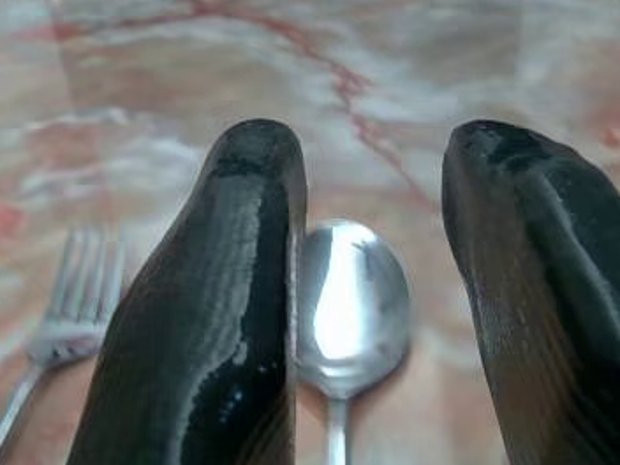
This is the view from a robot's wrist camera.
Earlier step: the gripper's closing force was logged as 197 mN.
Question: how far away is the shiny metal spoon at x=346, y=321 from the camera in this shot
Answer: 182 mm

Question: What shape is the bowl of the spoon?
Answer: The bowl of the spoon is a rounded oval.

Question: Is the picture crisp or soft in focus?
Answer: Somewhat soft and blurry

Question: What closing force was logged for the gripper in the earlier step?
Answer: 197 mN

Question: Figure out the depth difference between pixel x=316, y=76 and the closer pixel x=168, y=252
Answer: 315 mm

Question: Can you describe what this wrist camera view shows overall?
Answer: Two dark, glossy gripper fingers reach into the view over a surface with a pinkish, marble-like pattern. A shiny metal spoon lies between them, and a metal fork lies off to the left.

